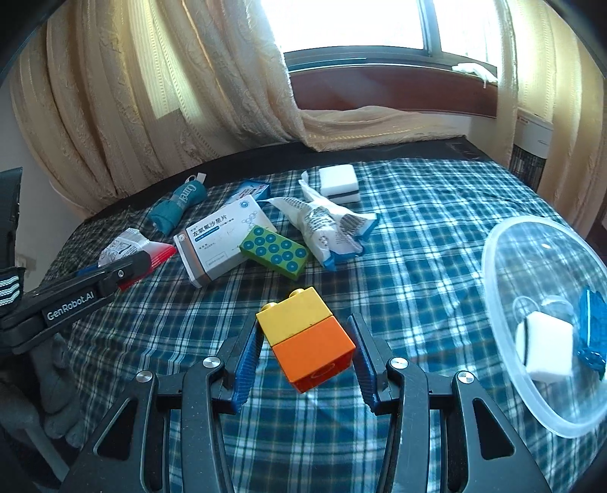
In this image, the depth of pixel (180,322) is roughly 19.8 cm.
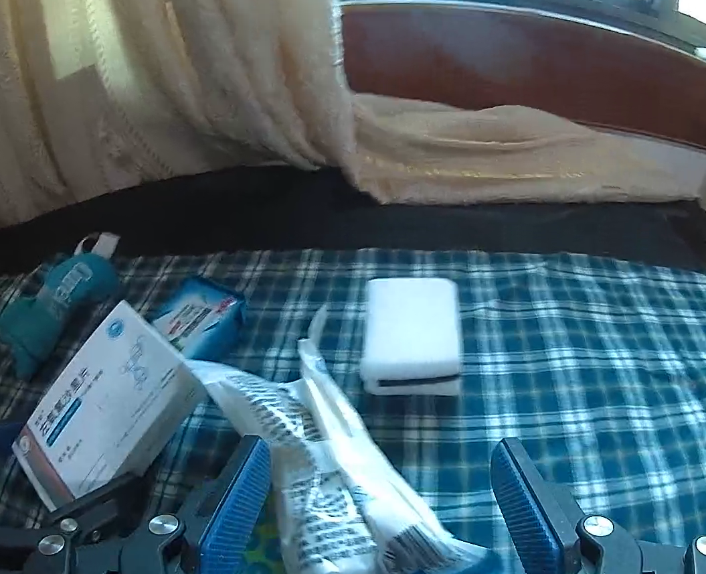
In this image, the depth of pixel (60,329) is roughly 23.4 cm.
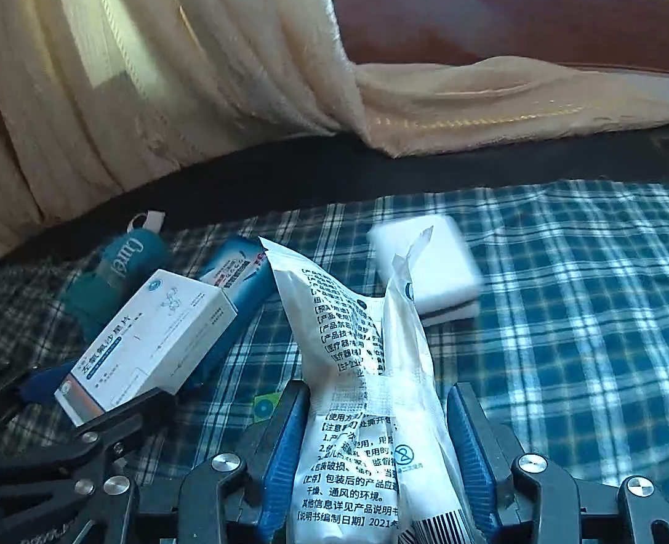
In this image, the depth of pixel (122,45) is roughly 29.3 cm.
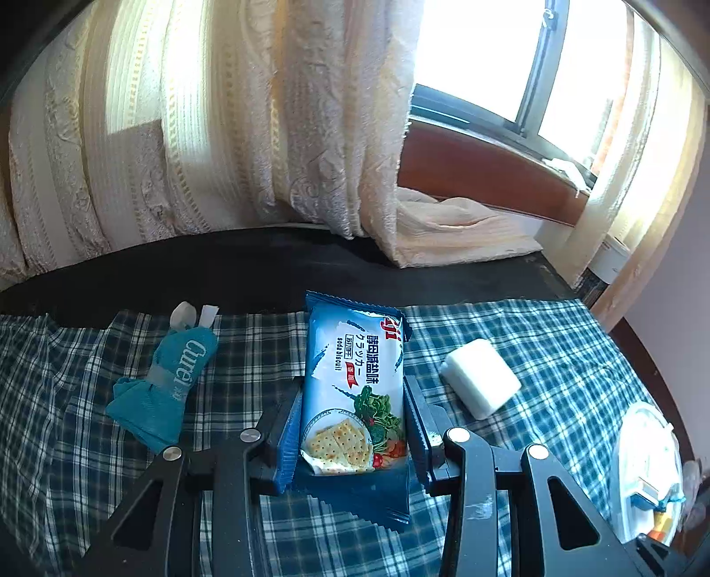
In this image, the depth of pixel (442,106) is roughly 33.3 cm.
